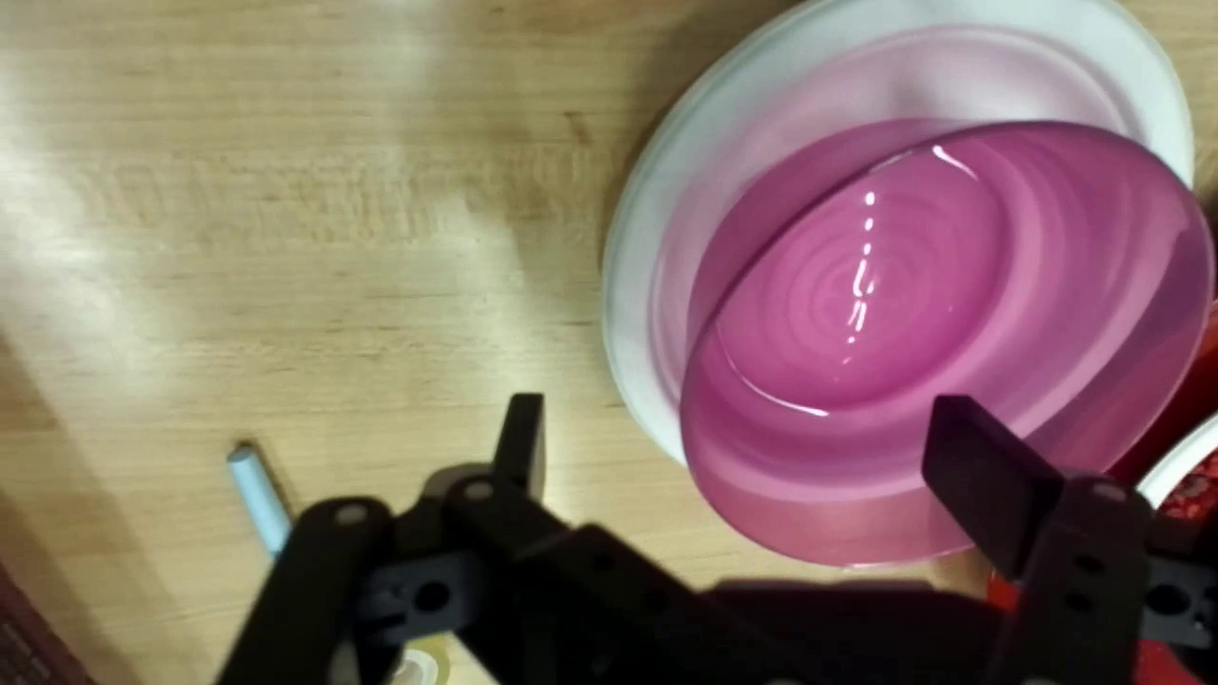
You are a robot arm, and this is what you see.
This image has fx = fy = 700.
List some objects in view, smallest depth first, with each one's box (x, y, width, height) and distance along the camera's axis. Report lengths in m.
- white plate: [603, 0, 590, 463], 0.159 m
- pink bowl: [680, 123, 534, 442], 0.185 m
- light blue marker: [227, 444, 64, 114], 0.216 m
- white plate: [1137, 414, 81, 95], 0.235 m

